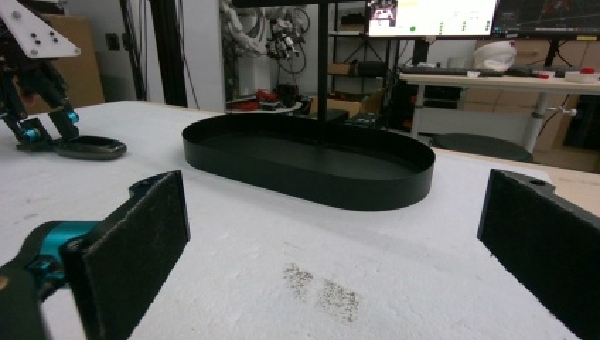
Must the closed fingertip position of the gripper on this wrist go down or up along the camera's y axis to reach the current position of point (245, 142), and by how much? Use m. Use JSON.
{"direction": "up", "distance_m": 0.047}

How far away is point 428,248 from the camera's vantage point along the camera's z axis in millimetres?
214

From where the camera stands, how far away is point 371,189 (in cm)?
25.1

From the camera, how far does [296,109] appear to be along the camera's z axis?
11.098 feet

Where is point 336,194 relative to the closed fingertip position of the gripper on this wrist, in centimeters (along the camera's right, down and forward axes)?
(2.2, 1.2, 14.9)

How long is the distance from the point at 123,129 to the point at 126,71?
2258 mm

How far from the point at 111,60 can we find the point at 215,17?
0.902 meters

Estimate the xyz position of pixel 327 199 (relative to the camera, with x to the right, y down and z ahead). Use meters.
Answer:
(0.025, 0.024, 0.267)

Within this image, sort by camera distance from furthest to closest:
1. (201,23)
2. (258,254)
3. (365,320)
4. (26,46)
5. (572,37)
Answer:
1. (201,23)
2. (572,37)
3. (26,46)
4. (258,254)
5. (365,320)

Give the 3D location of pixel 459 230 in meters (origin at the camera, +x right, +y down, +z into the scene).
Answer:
(0.123, 0.046, 0.234)

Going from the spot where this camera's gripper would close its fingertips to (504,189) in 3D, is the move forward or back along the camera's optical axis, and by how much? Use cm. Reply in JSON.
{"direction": "back", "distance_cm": 2.9}

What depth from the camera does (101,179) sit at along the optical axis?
12.42 inches

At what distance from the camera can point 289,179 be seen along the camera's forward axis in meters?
0.278

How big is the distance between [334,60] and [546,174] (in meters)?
3.287

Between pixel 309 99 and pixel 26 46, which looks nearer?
pixel 26 46

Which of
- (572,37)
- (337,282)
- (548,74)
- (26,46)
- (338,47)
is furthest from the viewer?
(338,47)

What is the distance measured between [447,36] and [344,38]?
1.943 metres

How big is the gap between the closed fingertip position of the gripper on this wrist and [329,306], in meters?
0.086

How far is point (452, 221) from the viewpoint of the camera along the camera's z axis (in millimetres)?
246

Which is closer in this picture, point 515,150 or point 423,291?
point 423,291

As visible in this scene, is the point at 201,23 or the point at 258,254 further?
the point at 201,23

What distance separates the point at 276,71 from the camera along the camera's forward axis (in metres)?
3.710

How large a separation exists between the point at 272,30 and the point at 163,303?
351.6cm

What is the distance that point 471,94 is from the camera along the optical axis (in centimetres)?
206.0

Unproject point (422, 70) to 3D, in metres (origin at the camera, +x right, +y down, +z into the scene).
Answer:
(0.596, -0.485, 1.476)

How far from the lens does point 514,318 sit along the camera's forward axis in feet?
0.526

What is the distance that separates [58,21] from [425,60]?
7.015 ft
